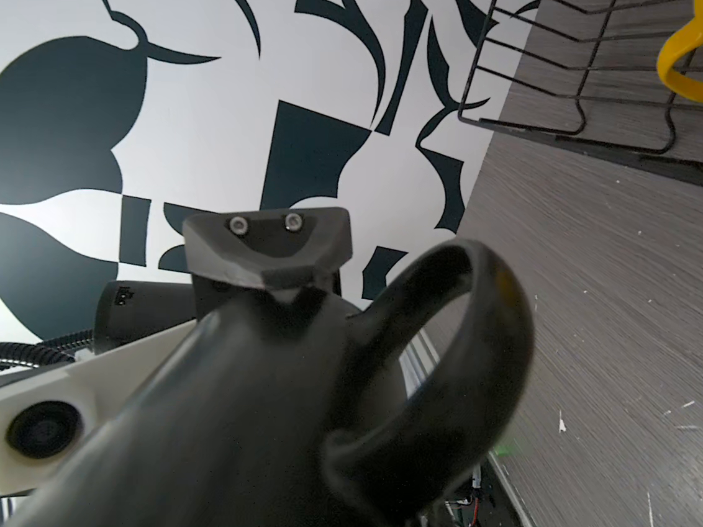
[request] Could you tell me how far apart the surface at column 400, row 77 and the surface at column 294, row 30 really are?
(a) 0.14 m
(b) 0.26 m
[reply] a
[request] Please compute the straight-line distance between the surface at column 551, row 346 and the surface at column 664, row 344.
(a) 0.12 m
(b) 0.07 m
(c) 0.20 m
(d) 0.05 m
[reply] a
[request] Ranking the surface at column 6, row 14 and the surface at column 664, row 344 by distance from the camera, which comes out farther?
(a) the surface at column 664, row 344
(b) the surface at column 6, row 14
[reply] b
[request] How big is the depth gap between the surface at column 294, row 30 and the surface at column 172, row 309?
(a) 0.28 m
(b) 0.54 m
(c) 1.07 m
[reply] a
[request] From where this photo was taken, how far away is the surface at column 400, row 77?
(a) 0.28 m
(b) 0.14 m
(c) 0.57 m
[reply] c
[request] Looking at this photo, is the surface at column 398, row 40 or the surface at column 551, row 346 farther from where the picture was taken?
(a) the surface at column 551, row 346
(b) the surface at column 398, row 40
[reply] b
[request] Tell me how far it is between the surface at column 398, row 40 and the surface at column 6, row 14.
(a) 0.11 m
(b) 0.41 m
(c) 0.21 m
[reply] b
